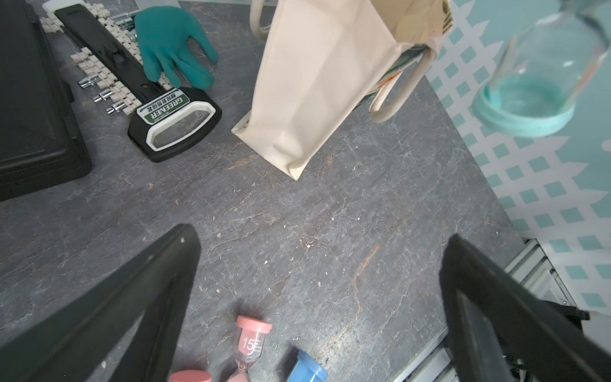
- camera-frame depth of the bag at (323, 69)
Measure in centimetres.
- 23.9 cm.
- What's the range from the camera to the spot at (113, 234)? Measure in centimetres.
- 29.3 cm.
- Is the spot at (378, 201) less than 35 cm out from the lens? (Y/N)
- N.
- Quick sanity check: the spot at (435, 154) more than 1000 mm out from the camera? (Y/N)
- N.
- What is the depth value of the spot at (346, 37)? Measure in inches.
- 8.2 in.
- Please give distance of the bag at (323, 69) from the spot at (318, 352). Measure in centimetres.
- 34.1 cm.
